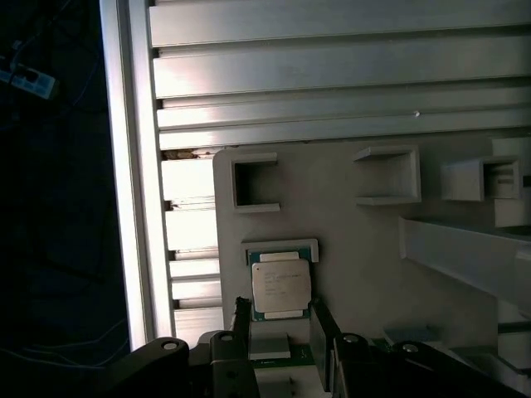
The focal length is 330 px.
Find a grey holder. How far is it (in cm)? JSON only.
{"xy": [392, 166], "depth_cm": 24.5}
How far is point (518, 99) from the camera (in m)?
0.257
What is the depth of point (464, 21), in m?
0.252
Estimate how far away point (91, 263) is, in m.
1.093
